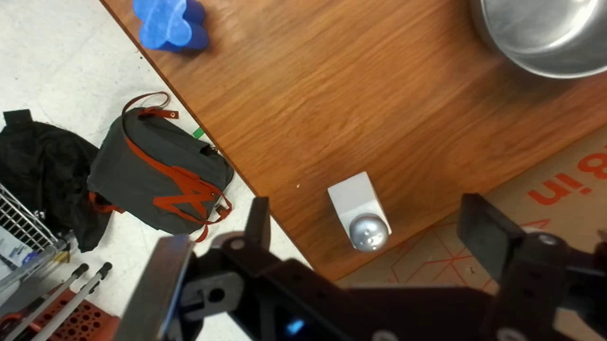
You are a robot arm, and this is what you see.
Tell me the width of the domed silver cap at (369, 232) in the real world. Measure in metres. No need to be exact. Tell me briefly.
Maybe 0.03 m.

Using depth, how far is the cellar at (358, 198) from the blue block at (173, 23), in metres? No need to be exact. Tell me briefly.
Best guess: 0.18 m.

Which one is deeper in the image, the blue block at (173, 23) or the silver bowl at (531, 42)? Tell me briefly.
My answer is the silver bowl.

